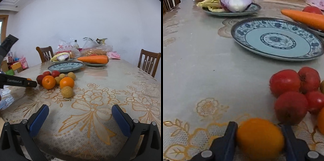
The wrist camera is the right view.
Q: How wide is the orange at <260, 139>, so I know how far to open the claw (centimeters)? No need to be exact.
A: 3 cm
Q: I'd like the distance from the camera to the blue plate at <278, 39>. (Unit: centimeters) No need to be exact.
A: 26 cm
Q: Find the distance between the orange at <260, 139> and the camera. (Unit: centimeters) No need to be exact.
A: 10 cm
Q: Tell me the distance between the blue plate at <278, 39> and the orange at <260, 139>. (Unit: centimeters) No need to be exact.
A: 21 cm
